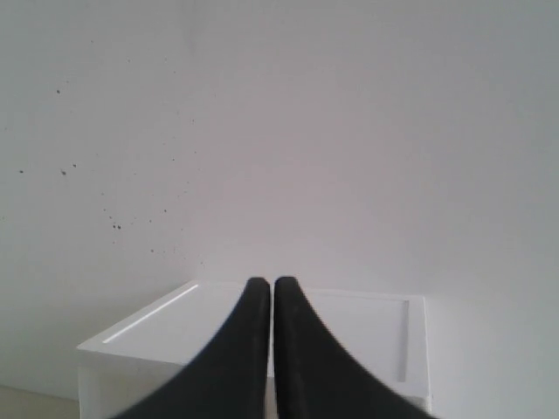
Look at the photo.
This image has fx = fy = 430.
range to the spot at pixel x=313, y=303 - 563 mm
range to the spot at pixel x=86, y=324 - 756 mm
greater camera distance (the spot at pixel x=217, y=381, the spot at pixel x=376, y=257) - the spot at pixel x=376, y=257
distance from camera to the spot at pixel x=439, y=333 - 569 mm
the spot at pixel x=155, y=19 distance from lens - 644 mm
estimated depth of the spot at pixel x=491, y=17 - 505 mm
